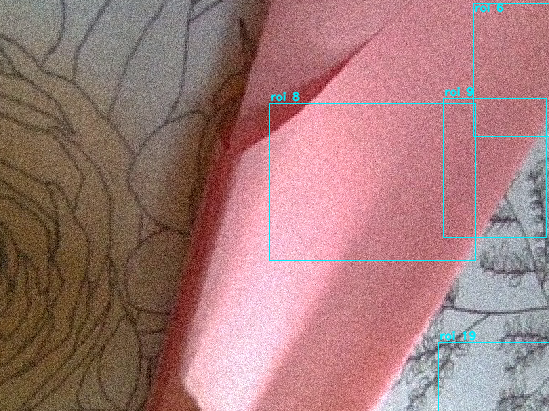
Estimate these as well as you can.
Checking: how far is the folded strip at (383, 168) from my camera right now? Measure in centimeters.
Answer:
9.3 cm
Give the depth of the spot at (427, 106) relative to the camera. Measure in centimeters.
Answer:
9.5 cm
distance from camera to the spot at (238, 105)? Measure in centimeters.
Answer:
7.9 cm
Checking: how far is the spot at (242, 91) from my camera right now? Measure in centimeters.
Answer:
7.9 cm
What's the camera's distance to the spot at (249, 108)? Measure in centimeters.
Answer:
7.8 cm
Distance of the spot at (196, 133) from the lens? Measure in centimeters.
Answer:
7.6 cm
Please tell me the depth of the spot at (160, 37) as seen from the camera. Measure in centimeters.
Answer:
7.1 cm
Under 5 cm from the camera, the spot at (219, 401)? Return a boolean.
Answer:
False
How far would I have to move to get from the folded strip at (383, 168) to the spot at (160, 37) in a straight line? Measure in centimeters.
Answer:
3.8 cm
